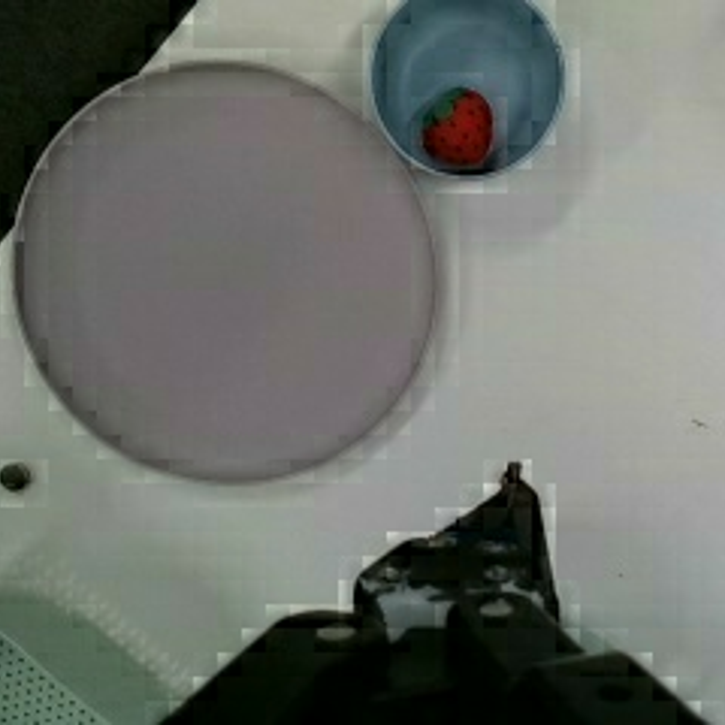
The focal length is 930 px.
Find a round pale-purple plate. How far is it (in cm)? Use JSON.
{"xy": [225, 273], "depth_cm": 53.8}
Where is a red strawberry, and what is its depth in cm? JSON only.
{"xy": [463, 134], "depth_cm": 52.7}
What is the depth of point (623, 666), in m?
0.09
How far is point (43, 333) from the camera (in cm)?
52.1
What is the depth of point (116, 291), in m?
0.53
